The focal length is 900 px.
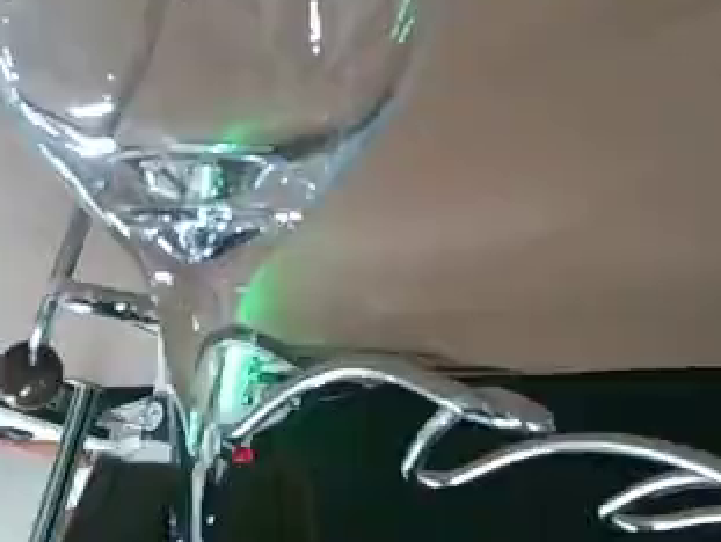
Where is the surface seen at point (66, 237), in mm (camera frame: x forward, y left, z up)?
(898, 304, 35)

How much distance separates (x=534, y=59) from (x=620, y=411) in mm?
602

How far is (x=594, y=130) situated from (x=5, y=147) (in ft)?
1.524

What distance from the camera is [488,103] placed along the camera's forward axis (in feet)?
1.736

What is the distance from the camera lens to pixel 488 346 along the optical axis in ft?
3.191

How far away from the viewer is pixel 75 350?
1.417 m

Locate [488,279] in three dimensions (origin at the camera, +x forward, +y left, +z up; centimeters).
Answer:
(79.0, -10.7, -0.6)

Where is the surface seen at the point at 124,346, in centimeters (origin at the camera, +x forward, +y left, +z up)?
(132.0, 35.4, -11.2)

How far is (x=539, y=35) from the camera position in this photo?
0.463 m

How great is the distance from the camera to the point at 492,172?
0.609 metres

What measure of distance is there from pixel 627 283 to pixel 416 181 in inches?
8.40

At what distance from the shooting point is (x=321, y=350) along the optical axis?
112.9 cm

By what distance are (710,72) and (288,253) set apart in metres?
0.441

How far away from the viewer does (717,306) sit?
75.6 cm

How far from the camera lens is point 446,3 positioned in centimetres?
44.9

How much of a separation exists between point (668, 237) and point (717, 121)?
0.158 metres

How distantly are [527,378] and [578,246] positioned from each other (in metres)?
0.390

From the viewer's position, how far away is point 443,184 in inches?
25.06
